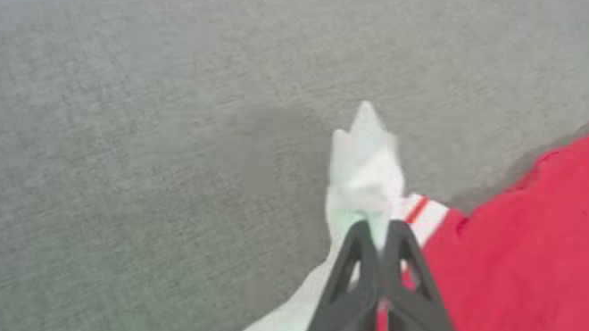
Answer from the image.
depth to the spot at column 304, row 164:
22.1 cm
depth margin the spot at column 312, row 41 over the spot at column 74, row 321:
7.8 cm
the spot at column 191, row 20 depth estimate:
24.1 cm
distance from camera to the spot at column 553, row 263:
21.5 cm
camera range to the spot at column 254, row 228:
20.2 cm
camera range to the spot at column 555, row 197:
23.4 cm
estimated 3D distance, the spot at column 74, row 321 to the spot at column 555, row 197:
24.1 cm
